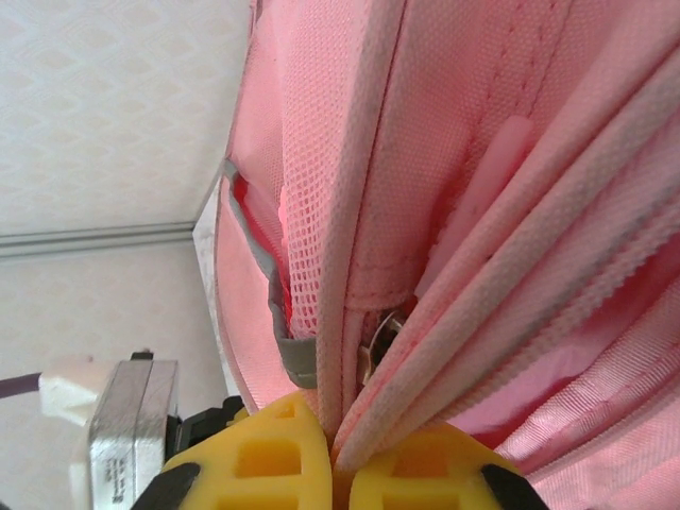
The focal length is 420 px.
From the surface at 359,293 to the surface at 350,448 it is 0.025 meters.
The surface at 89,173 and the surface at 428,167 are 0.613 meters apart.
The surface at 419,437 sits 0.071 meters from the camera.
As for the surface at 89,173 and the surface at 428,167, the farther away is the surface at 89,173.
The camera is separated from the surface at 405,301 by 0.079 meters.
